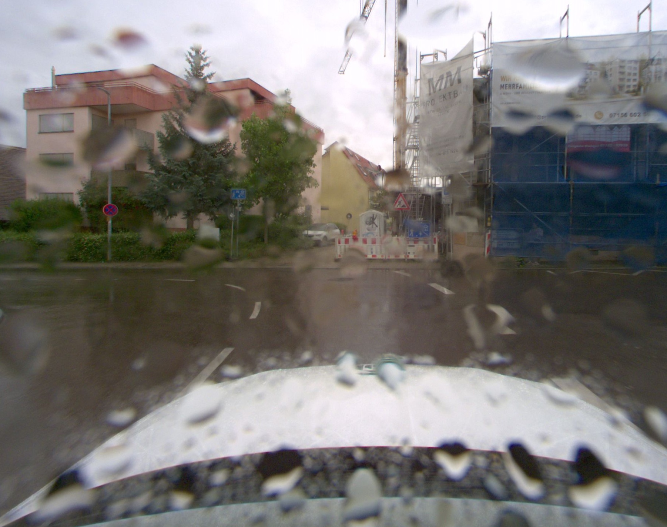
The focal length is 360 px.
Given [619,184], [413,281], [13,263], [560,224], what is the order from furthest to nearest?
[13,263] > [560,224] > [619,184] > [413,281]

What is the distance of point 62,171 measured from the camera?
27.0 metres

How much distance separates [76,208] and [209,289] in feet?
48.0

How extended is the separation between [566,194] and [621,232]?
2.12 meters

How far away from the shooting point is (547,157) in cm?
1272

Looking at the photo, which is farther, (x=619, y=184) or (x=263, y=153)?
(x=263, y=153)

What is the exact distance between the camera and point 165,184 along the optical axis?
20120 mm

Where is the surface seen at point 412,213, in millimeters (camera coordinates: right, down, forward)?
(4370, -2669, 18944)

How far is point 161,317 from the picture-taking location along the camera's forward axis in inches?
767

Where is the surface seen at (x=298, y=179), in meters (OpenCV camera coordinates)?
(-1.68, -4.23, 18.17)

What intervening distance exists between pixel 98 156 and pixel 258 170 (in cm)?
1533

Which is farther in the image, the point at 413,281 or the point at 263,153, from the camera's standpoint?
the point at 263,153

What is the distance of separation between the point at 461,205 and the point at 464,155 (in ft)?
8.01

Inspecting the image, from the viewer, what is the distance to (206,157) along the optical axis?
1896 centimetres

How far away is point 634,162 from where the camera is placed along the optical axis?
1124 centimetres

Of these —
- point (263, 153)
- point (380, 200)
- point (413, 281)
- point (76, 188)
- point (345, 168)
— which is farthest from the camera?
point (345, 168)

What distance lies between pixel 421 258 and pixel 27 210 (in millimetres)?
24573

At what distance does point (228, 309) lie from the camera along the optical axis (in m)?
7.26

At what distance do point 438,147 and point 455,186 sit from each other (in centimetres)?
194

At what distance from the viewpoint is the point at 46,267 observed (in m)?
19.7

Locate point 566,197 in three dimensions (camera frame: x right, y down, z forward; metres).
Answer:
(7.86, -2.19, 11.20)

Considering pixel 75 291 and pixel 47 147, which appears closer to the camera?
pixel 75 291

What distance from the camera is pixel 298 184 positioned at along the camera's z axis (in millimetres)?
18307
